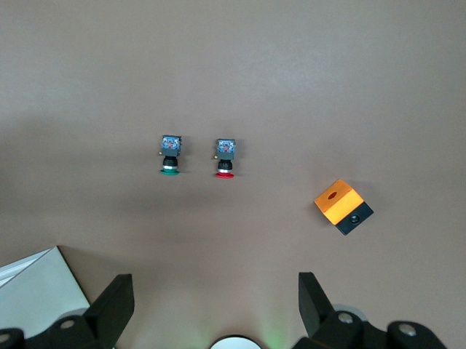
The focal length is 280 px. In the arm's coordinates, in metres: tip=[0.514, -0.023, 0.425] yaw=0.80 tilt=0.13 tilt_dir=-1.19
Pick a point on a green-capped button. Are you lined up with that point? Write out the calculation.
Green-capped button: at (170, 155)
Going straight down, the gripper lands at: (238, 156)
Offset right in the picture ≈ -0.134 m
Offset up in the picture ≈ 0.008 m
Picture right, in the arm's axes = (cos(yaw), sin(yaw)) = (cos(0.80), sin(0.80)) = (0.697, 0.717)
Picture up, in the arm's axes = (-sin(yaw), cos(yaw)) = (-0.717, 0.697)
Move = offset right × picture right + offset up × picture up = -0.134 × (0.697, 0.717) + 0.008 × (-0.717, 0.697) = (-0.099, -0.091) m
Target = tip + move = (0.514, -0.023) + (-0.099, -0.091) = (0.415, -0.114) m
Length of the move = √((-0.099)² + (-0.091)²) = 0.134 m
Lined up (within 0.02 m)? 0.134 ≥ 0.02, so no
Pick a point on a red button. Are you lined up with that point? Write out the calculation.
Red button: at (225, 159)
Going straight down, the gripper lands at: (238, 156)
Offset right in the picture ≈ -0.024 m
Offset up in the picture ≈ -0.002 m
Picture right, in the arm's axes = (cos(yaw), sin(yaw)) = (cos(0.80), sin(0.80)) = (0.697, 0.717)
Picture up, in the arm's axes = (-sin(yaw), cos(yaw)) = (-0.717, 0.697)
Move = offset right × picture right + offset up × picture up = -0.024 × (0.697, 0.717) + (-0.002) × (-0.717, 0.697) = (-0.015, -0.019) m
Target = tip + move = (0.514, -0.023) + (-0.015, -0.019) = (0.499, -0.042) m
Length of the move = √((-0.015)² + (-0.019)²) = 0.024 m
Lined up (within 0.02 m)? 0.024 ≥ 0.02, so no
